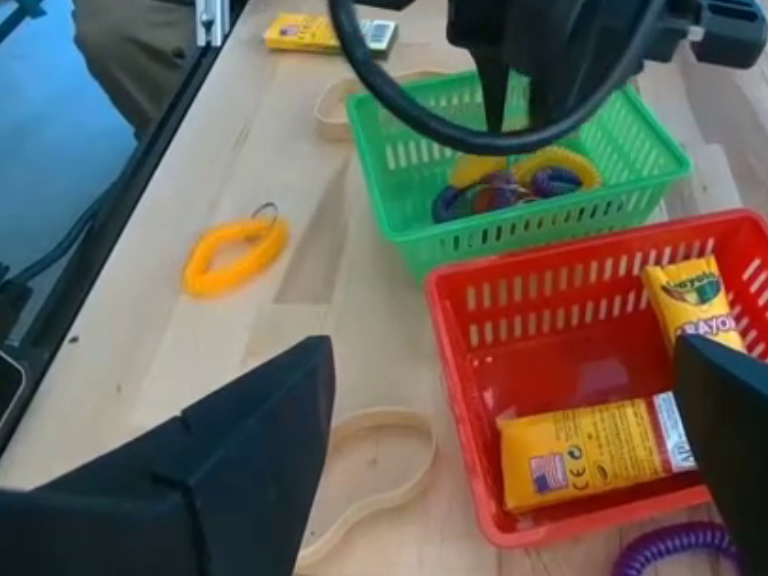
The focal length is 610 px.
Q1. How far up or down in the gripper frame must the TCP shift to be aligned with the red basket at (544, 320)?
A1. 7.5 centimetres down

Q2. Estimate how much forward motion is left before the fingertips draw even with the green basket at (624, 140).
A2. approximately 23.8 centimetres

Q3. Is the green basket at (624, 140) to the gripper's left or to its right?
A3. right

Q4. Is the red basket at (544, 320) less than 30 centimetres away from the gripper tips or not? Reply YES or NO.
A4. YES

